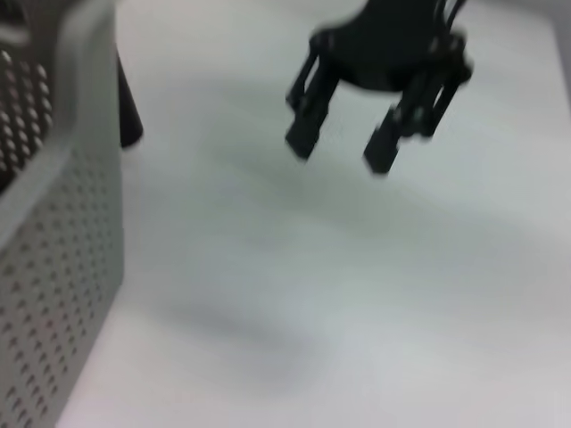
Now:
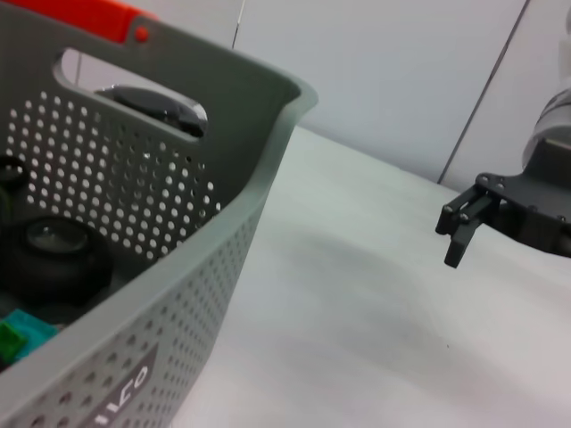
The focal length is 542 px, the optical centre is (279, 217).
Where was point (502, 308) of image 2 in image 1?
[461, 127]
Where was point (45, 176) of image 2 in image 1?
out of view
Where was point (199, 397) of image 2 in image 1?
[121, 322]
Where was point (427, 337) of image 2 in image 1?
[374, 186]
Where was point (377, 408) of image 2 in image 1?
[317, 285]
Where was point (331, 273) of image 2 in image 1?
[266, 131]
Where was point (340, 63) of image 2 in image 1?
out of view
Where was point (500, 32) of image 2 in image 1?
out of view
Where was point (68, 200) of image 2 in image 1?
out of view
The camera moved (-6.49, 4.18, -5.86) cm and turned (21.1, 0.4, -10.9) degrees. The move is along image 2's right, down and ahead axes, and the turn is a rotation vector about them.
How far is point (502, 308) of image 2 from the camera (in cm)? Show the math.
Match in image 1: (461, 127)
Lens distortion: small
With the camera's turn undone = (461, 127) rotated by (-21.1, -0.4, 10.9) degrees = (455, 365)
Disparity in y = 365 - 308 = 57 px
Pixels from centre = 365 - 217 = 148 px
Depth = (focal length * move down - pixels from centre * move ahead) / disparity = (542 * 4.18 - 148 * (-5.86)) / 57 = (2265.56 - (-867.28)) / 57 = 3132.84 / 57 = 55.0 cm
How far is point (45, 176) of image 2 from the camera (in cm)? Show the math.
Match in image 1: out of view, so can't triangulate
Depth: about 39.1 cm
